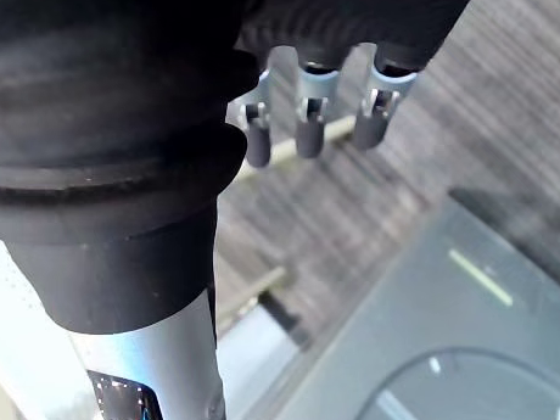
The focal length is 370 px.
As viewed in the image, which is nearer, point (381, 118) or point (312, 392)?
point (381, 118)

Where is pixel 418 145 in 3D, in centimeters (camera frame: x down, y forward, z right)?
(-11.0, 60.7, 23.3)

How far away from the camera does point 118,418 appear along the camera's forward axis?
7.3cm

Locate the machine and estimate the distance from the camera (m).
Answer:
(490, 353), 0.405 m

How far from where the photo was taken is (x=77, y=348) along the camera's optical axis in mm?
66

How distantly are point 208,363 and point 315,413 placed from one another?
26.4cm

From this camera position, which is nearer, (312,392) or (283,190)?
(312,392)

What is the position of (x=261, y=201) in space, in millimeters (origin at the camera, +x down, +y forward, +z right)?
(-22, 916, -48)

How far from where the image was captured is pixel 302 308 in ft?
3.311

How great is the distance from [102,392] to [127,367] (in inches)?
0.40

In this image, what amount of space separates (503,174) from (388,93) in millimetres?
497

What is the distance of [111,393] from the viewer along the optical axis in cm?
7.1

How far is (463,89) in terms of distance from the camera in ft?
1.729

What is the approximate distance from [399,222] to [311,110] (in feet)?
1.933

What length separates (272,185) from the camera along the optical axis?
86.7 cm

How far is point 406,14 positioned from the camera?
0.089m

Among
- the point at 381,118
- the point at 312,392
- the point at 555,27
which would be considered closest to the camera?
the point at 381,118

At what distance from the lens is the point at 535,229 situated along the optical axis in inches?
21.64
